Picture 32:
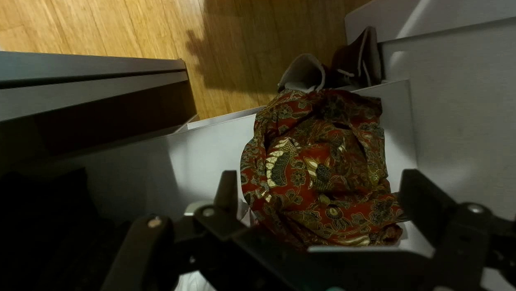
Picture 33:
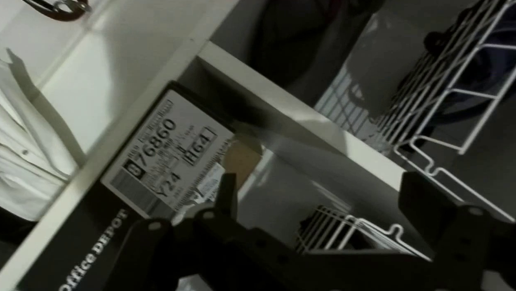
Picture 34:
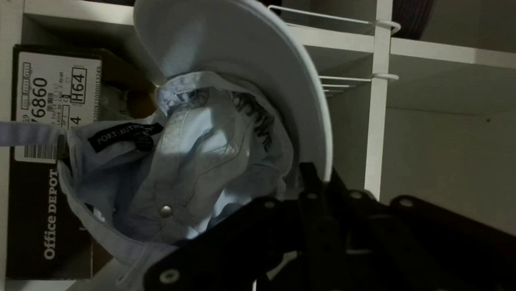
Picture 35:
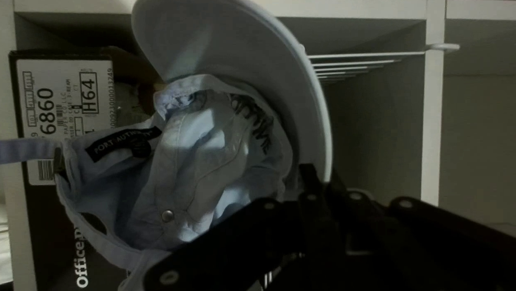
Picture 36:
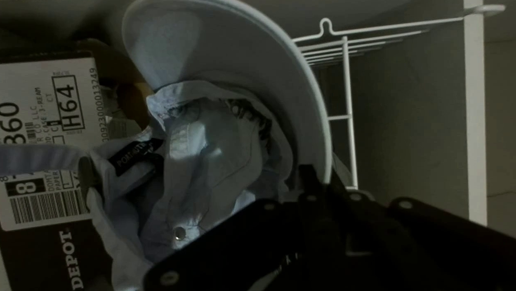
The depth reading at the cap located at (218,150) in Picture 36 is 0.197 m.
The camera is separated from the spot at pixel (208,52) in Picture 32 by 1.192 m.
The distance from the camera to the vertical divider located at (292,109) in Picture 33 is 0.266 m.
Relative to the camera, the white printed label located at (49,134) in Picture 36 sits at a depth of 0.189 m.
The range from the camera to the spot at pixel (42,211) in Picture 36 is 0.195 m.
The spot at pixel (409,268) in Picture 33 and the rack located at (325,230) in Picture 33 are 0.265 m apart.
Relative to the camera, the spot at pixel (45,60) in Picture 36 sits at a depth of 0.182 m.
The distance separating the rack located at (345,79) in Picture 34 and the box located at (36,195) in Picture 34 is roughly 0.335 m.
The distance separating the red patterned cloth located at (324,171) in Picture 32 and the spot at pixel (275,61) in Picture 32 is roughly 0.718 m.
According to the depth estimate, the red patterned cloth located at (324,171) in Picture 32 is 0.590 m from the camera.
